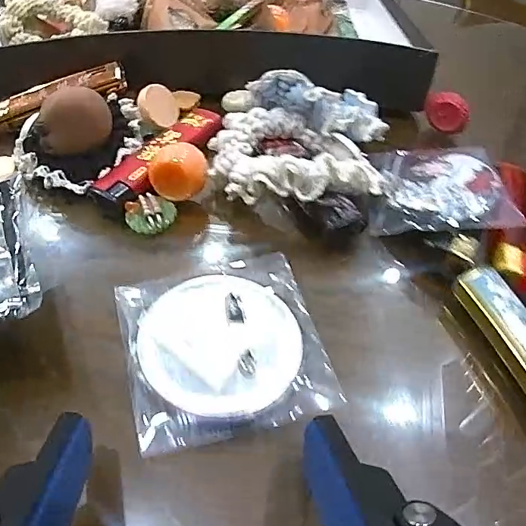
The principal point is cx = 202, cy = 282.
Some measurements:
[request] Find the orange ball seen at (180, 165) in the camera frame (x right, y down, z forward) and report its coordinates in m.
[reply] (-0.006, -0.052, 0.178)
